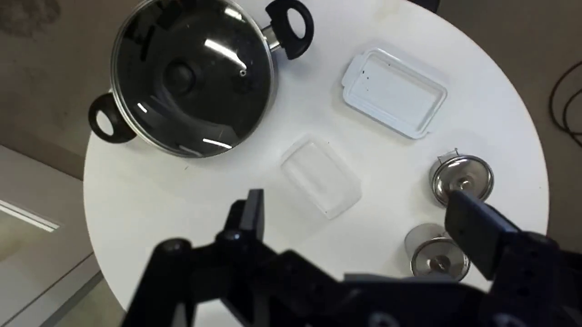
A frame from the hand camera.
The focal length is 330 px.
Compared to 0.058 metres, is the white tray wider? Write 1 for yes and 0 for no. 1
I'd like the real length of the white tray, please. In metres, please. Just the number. 0.171
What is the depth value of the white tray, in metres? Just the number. 0.575
